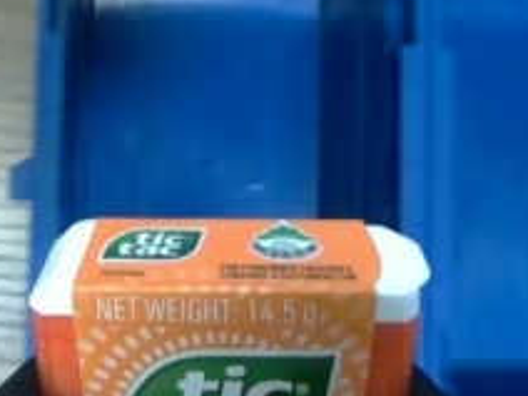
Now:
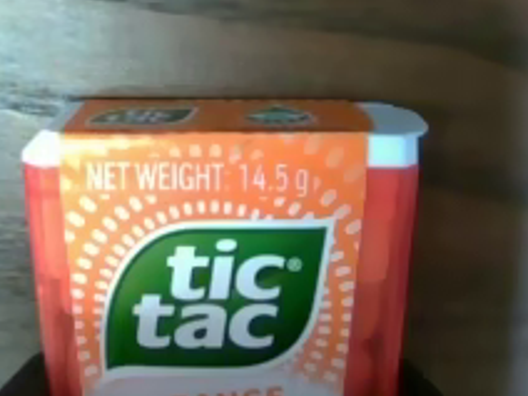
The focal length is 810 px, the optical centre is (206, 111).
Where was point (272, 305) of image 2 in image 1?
moved
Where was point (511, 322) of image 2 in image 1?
out of view
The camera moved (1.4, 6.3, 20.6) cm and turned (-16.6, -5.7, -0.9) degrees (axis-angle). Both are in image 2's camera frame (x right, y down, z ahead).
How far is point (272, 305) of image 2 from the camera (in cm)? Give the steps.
In image 1: it moved, so can't triangulate
Depth ≈ 7.7 cm
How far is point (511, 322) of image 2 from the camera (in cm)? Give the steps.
In image 1: out of view, so can't triangulate
Depth ≈ 9.8 cm
